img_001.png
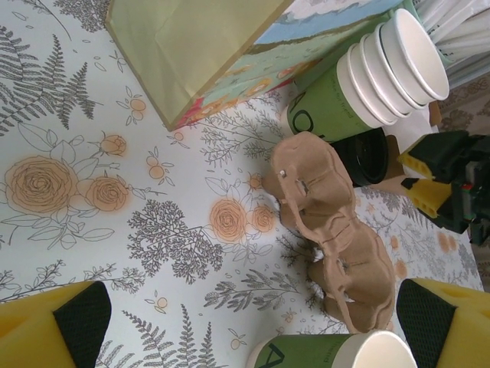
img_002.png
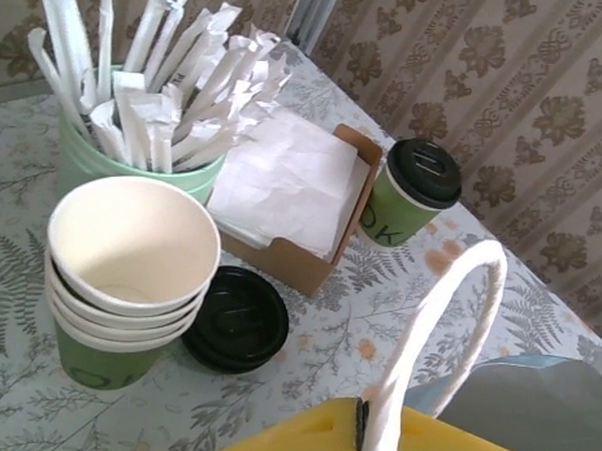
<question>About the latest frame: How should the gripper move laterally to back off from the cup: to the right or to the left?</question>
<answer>right</answer>
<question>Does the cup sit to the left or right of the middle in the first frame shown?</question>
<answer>right</answer>
